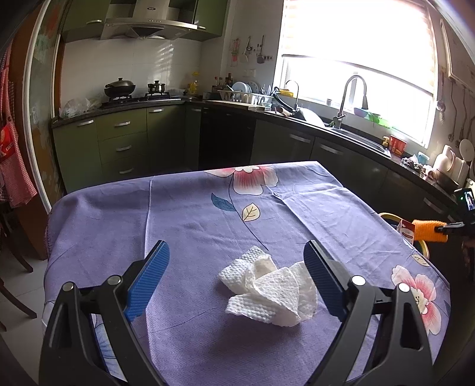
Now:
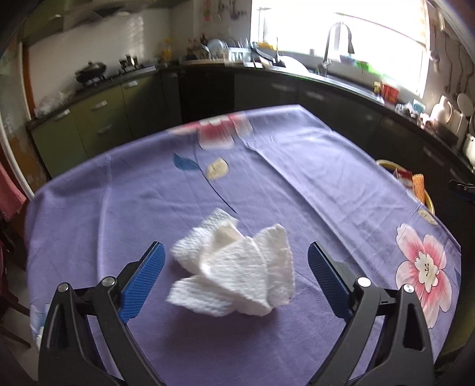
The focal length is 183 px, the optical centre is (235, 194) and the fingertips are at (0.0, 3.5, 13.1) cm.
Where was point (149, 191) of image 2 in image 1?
[193, 223]
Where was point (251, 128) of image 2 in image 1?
[277, 179]
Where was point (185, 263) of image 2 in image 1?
[231, 285]
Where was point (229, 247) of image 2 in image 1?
[271, 274]
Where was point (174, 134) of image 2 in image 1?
[213, 175]
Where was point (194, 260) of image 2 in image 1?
[240, 283]
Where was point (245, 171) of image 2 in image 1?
[273, 217]
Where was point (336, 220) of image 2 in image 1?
[344, 261]
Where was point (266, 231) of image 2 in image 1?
[298, 264]
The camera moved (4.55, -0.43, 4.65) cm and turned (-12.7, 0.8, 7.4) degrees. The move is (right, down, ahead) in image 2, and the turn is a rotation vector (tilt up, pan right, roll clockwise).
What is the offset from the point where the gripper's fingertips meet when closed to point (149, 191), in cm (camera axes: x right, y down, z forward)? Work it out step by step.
Same point in image 1: (193, 223)
Lens distortion: too large to triangulate
Depth by eye ≈ 21.7 cm
Right of the camera ≈ -11.1 cm
Down from the camera ≈ -0.3 cm
Offset = (right, down, depth) - fingertips = (-11.1, -0.3, 21.7) - (0.0, 3.5, 13.1) = (-11.1, -3.8, 8.6) cm
If I closed now, would that point be between the fingertips? no
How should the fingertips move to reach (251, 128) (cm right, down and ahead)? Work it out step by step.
Same point in image 1: (277, 179)
Lens distortion: small
With the camera's turn undone = (277, 179) rotated by (12.7, -0.8, -7.4) degrees = (271, 131)
Disparity in x = 271 - 251 = 20 px
Pixels from centre = 271 - 235 = 36 px
Depth = (focal length × move right - pixels from centre × move ahead) / disparity = (183 × 4.55 - 36 × 4.65) / 20 = (832.65 - 167.4) / 20 = 665.25 / 20 = 33.3 cm
Right of the camera ≈ 3.0 cm
Down from the camera ≈ -12.6 cm
Offset = (right, down, depth) - fingertips = (3.0, -12.6, 33.3) - (0.0, 3.5, 13.1) = (3.0, -16.1, 20.2) cm
If I closed now, would that point be between the fingertips? no
